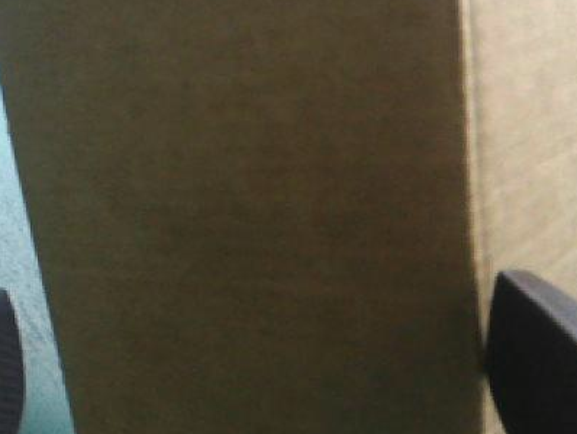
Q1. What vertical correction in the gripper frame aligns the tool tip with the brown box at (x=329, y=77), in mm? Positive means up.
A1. 40

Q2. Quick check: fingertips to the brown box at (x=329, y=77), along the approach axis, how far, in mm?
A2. 14

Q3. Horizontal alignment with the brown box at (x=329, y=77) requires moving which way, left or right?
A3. right

